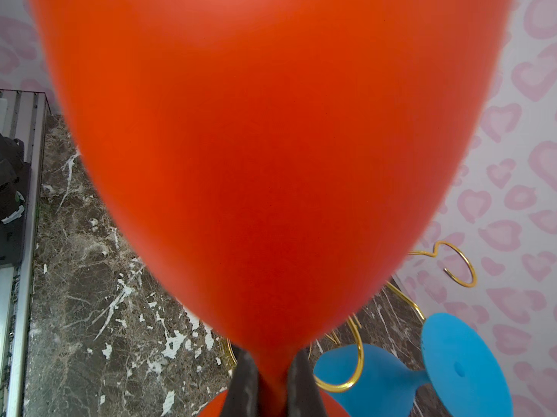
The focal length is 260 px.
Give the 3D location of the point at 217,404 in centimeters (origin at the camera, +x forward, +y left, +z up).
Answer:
(9.9, 2.4, -7.1)

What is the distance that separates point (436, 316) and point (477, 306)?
0.46 metres

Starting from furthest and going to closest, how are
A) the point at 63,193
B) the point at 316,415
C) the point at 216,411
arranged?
the point at 63,193 → the point at 216,411 → the point at 316,415

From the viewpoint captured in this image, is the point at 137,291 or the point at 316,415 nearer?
the point at 316,415

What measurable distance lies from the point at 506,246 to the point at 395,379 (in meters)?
0.42

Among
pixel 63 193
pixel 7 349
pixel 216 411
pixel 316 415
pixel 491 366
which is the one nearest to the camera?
pixel 316 415

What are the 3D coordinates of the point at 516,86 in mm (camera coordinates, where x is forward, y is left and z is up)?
(473, -427, 207)

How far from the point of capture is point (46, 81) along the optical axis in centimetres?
56.4

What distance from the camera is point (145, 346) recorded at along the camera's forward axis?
15.06 inches

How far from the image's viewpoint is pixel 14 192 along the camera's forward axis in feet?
1.31

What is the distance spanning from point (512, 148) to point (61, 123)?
92.1cm

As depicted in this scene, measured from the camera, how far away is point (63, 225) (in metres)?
0.43

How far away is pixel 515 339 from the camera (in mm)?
506

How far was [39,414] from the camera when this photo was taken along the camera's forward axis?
30.3cm

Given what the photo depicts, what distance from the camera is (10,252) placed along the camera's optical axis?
1.225 ft

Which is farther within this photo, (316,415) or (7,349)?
(7,349)

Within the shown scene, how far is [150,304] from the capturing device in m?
0.42

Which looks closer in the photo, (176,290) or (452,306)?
(176,290)

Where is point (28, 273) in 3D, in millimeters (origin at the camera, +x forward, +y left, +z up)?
(376, 379, -92)

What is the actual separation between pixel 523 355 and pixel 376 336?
25.8 cm

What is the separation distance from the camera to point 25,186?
44.1cm

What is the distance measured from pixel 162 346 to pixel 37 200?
13.10 inches

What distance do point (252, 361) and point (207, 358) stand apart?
0.39 m
